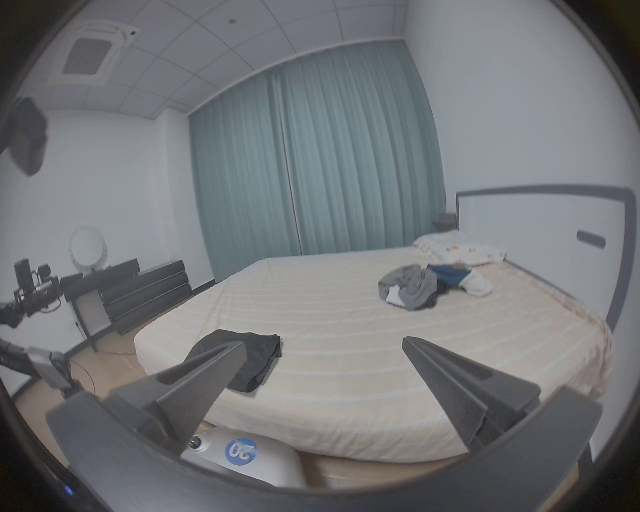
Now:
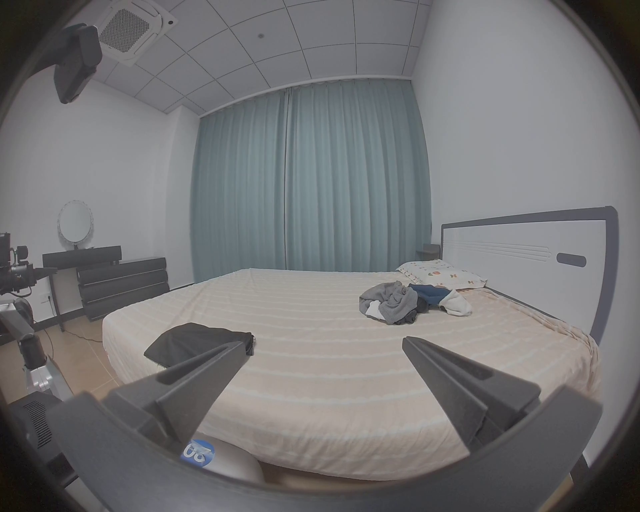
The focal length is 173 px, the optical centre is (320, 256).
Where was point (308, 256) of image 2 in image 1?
[322, 238]
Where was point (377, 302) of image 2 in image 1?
[396, 287]
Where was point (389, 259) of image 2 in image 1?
[405, 231]
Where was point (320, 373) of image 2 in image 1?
[346, 369]
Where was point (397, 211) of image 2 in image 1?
[408, 182]
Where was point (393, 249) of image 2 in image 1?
[408, 221]
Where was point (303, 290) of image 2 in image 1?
[322, 277]
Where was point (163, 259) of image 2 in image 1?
[180, 262]
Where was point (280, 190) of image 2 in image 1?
[284, 175]
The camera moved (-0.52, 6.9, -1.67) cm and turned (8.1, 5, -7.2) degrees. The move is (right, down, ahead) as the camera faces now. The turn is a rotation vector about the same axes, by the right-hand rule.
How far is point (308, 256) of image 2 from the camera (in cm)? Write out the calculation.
Match in image 1: (322, 238)
Lens distortion: small
With the camera's turn undone = (322, 238) rotated by (-8.1, -5, 7.2) degrees = (308, 262)
Disparity in y = 262 - 256 = 6 px, too small to triangulate
Estimated depth ~ 201.5 cm
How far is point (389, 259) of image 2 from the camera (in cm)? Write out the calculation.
Match in image 1: (405, 231)
Lens distortion: small
With the camera's turn undone = (405, 231) rotated by (-8.1, -5, 7.2) degrees = (387, 265)
Disparity in y = 265 - 259 = 6 px, too small to triangulate
Estimated depth ~ 187.4 cm
